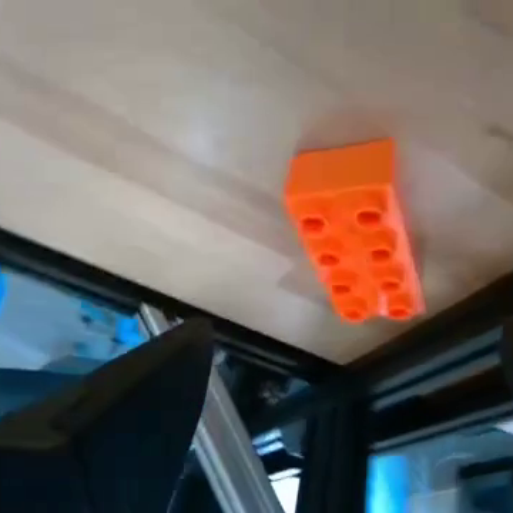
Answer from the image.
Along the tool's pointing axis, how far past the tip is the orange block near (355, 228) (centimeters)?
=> approx. 3.6 cm
